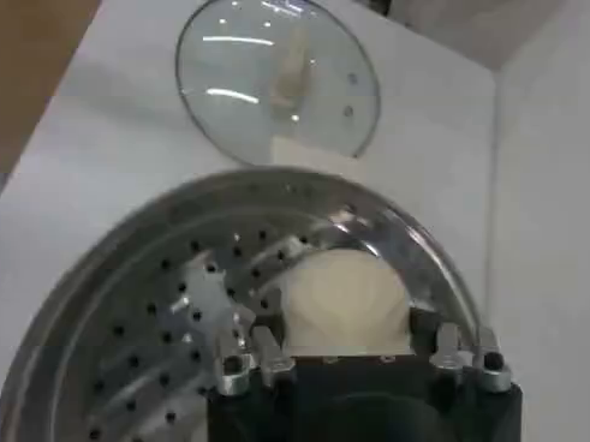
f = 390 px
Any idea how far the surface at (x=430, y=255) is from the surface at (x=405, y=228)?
2.8 centimetres.
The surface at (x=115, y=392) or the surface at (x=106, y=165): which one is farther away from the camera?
The surface at (x=106, y=165).
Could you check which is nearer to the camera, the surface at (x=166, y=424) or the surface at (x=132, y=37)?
The surface at (x=166, y=424).
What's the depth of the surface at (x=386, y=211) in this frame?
28.2 centimetres.
